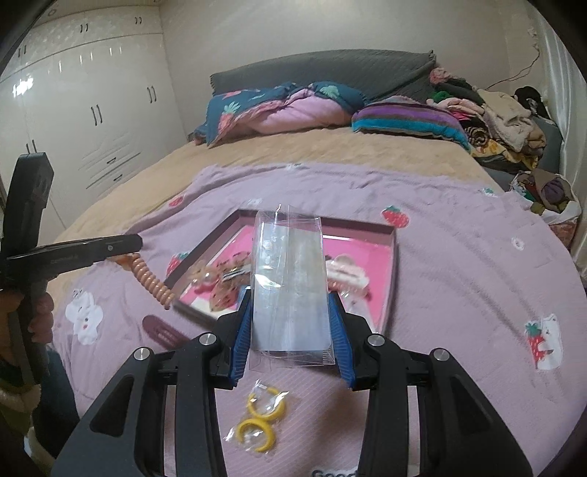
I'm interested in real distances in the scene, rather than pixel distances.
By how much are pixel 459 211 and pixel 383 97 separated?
5.338 feet

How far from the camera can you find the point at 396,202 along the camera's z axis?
438 millimetres

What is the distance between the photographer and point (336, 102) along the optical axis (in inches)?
41.94

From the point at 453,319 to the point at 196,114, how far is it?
9.925 ft

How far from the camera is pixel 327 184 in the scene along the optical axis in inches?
21.32

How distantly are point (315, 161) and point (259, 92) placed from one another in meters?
0.90

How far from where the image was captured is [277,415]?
0.17 meters

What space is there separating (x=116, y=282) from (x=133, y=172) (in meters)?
2.25

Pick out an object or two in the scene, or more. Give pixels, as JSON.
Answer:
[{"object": "clear plastic sleeve", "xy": [290, 286]}]

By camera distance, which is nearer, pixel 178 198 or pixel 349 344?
pixel 349 344

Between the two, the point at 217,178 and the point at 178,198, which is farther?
the point at 217,178

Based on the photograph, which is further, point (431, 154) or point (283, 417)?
point (431, 154)

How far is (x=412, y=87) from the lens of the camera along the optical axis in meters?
1.34

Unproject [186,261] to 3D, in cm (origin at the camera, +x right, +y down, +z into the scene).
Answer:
(-17.2, 3.3, 34.1)

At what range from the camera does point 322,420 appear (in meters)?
0.17

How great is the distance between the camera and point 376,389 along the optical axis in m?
0.05

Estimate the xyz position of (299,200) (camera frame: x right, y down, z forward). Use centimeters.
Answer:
(1.7, -9.0, 49.2)

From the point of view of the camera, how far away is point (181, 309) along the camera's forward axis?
29.9cm
